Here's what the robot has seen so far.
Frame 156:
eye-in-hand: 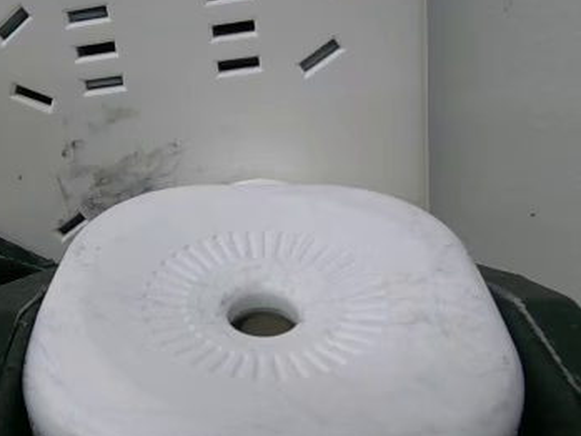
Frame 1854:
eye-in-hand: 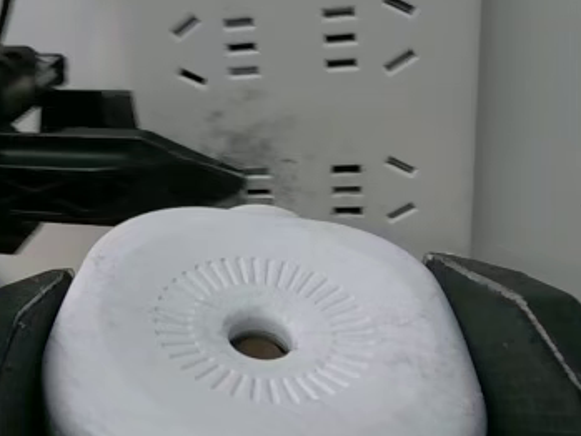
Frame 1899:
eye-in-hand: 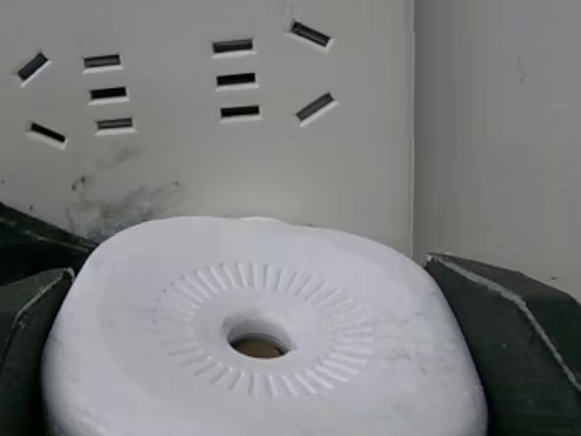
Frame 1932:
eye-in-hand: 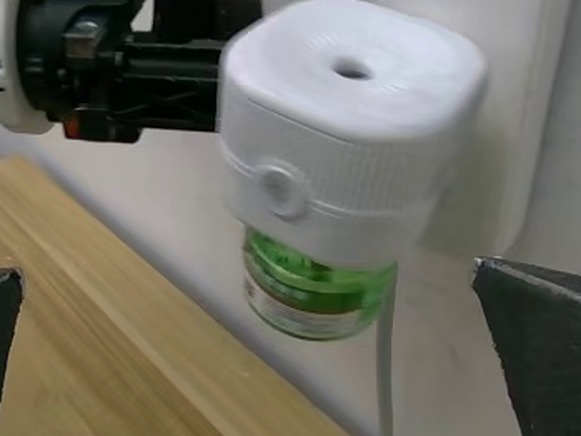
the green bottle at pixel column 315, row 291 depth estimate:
17.9 cm
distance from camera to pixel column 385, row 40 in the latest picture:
16.8 cm
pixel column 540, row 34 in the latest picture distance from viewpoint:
16.8 cm
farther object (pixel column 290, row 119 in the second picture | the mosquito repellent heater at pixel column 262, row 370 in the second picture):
pixel column 290, row 119 in the second picture
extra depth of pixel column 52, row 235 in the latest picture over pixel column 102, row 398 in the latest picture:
14.2 cm
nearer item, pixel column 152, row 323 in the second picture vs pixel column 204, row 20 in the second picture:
pixel column 152, row 323 in the second picture
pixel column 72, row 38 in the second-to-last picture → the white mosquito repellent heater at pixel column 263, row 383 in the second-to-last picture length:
6.4 cm
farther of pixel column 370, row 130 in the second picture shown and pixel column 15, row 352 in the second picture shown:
pixel column 370, row 130 in the second picture shown
